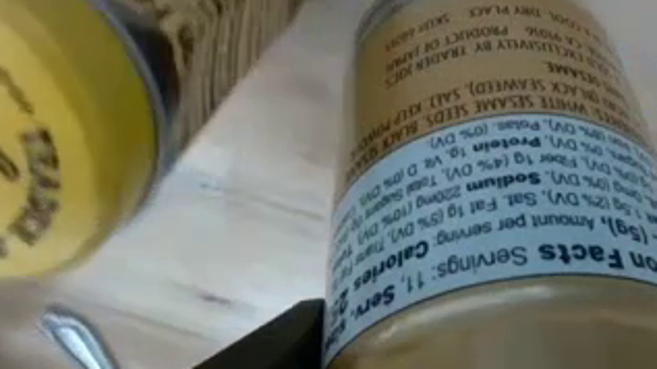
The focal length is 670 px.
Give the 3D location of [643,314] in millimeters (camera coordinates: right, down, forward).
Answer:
(36, 15, 72)

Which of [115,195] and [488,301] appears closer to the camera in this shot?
[488,301]

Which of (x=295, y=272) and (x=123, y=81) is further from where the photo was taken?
(x=295, y=272)

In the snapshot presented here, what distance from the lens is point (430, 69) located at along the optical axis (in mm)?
107

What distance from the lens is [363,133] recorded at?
4.31 inches

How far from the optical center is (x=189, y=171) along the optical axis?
0.24 m

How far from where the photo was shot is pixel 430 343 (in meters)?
0.07

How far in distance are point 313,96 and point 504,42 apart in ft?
0.35

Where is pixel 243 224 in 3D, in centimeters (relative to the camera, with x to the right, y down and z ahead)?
(-2.8, 1.5, 24.7)

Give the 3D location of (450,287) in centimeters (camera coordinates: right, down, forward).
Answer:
(1.5, 1.2, 7.8)

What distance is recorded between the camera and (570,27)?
0.369 feet

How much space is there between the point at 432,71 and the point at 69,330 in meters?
0.25

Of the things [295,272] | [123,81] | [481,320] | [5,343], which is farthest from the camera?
[5,343]

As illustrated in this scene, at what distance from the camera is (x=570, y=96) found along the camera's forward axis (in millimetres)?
98

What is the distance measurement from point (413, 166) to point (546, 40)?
34mm

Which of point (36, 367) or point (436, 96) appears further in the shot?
point (36, 367)

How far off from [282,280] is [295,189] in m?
0.04

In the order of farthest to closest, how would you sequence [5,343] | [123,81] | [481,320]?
[5,343] > [123,81] > [481,320]

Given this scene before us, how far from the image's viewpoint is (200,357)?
0.981ft

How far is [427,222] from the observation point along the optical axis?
3.39 inches

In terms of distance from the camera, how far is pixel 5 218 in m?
0.10

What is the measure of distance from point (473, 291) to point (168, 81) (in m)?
0.06

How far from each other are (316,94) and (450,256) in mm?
133
